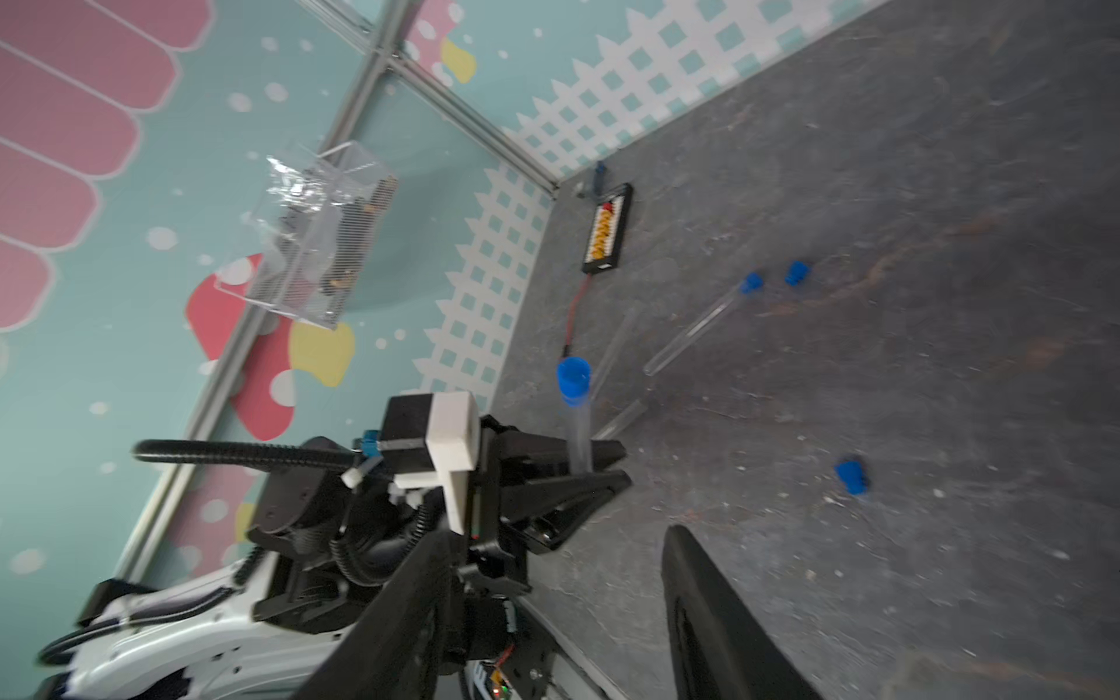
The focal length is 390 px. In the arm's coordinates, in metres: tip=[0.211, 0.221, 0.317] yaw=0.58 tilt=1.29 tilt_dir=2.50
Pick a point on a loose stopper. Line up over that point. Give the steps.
Loose stopper: at (797, 272)
Going straight down, the gripper lands at: (922, 631)
Gap right in the picture ≈ 0.030 m (measured parallel to the ground, though from here the point appears left of the landing spot)
Gap up in the picture ≈ 0.267 m
Picture right, in the arm's axes = (cos(yaw), sin(yaw)) = (cos(0.58), sin(0.58)) = (0.836, 0.548)
Picture up, in the arm's axes = (-sin(yaw), cos(yaw)) = (-0.548, 0.836)
Move = gap right × picture right + gap up × picture up = 0.030 × (0.836, 0.548) + 0.267 × (-0.548, 0.836) = (-0.121, 0.240) m
Goal = tip + move = (0.211, 0.221) + (-0.121, 0.240) = (0.090, 0.461) m
Distance to move = √((-0.121)² + 0.240²) = 0.269 m
Lined up to begin with (within 0.02 m)? 0.269 ≥ 0.02, so no
